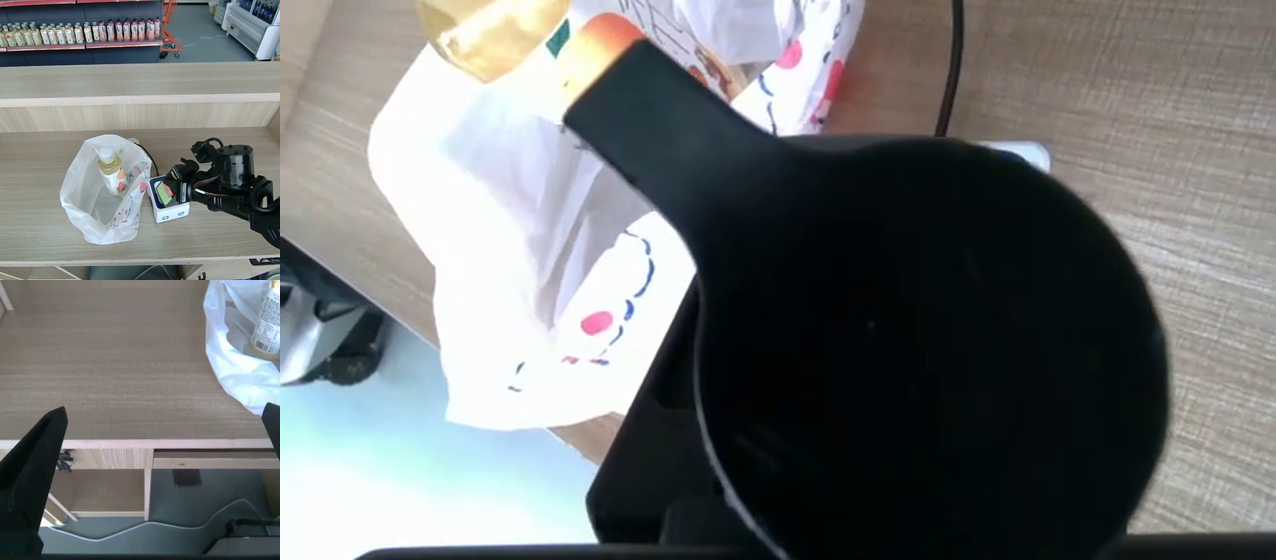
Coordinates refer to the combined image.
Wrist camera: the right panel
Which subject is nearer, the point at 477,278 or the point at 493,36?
the point at 493,36

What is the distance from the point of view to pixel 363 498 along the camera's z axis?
1469mm

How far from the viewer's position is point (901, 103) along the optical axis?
0.249 metres

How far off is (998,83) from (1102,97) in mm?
43

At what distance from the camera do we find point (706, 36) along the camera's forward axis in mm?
266

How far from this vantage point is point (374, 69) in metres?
0.478

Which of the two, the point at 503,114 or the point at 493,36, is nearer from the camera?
the point at 493,36

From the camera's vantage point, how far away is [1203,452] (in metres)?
0.174

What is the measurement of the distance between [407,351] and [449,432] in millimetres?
351

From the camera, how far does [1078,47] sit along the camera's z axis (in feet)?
0.724

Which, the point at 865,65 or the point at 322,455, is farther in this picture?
the point at 322,455

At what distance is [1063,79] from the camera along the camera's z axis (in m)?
0.221

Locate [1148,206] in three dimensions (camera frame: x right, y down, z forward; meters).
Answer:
(0.146, -0.027, 0.197)

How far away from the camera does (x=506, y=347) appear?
263mm

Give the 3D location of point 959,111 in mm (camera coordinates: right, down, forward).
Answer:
(86, -77, 237)

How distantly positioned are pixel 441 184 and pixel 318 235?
28.7 cm

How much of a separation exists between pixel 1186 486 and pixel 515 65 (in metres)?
0.279

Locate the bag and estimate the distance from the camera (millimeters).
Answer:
[513,234], 311 millimeters
